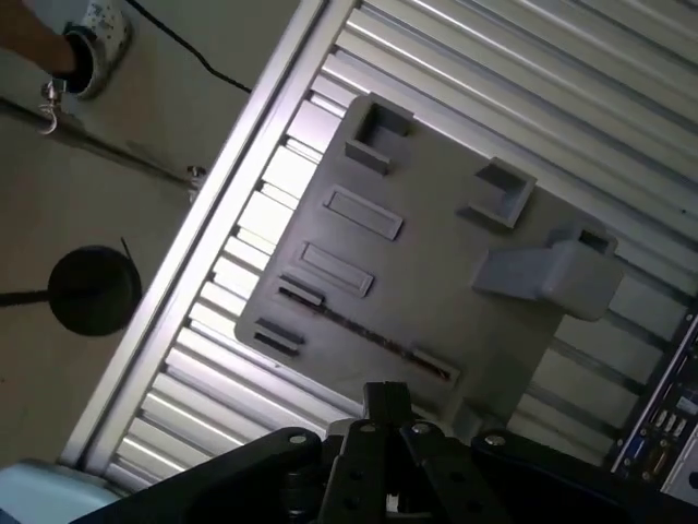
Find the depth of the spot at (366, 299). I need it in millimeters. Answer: about 322 millimetres
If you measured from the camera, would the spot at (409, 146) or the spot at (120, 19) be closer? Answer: the spot at (409, 146)
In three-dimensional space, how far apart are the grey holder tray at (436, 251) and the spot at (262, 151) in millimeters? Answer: about 153 millimetres
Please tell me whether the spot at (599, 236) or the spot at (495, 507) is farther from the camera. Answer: the spot at (599, 236)
